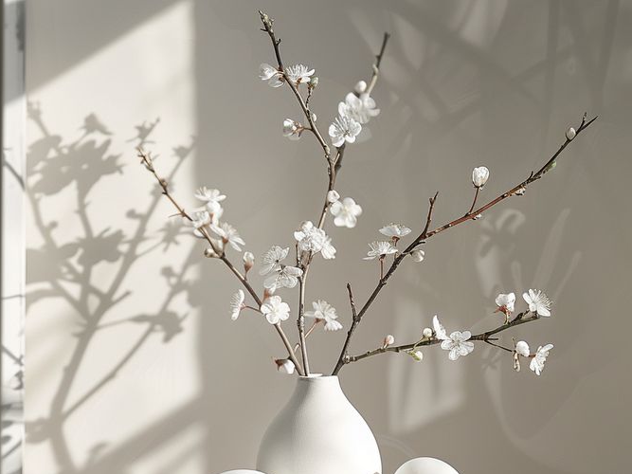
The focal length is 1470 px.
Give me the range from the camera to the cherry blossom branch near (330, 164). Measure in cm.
Approx. 101.7 cm
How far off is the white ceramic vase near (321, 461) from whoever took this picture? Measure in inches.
Approx. 38.9 in
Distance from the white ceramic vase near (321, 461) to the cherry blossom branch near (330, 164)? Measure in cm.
Approx. 20.6 cm
